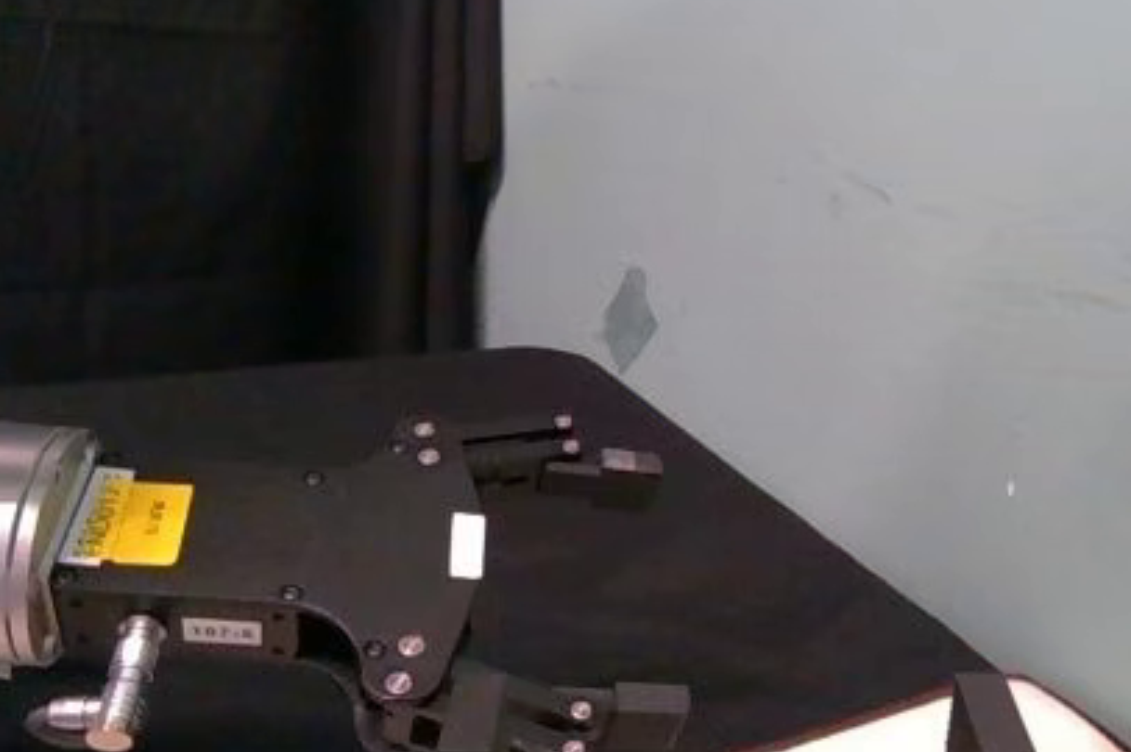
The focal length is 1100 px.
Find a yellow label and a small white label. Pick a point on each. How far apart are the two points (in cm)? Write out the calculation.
Yellow label: at (157, 513), depth ≈ 26.4 cm
Small white label: at (199, 628), depth ≈ 25.5 cm
Gap across the image ≈ 2.9 cm
Depth gap = 26.4 - 25.5 = 0.9 cm
Straight-line distance = √(gap across the image² + depth gap²) = √(2.9² + 0.9²) = 3.0 cm
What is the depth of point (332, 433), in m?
0.631
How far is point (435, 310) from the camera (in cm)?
92.6
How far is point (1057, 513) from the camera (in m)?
0.467
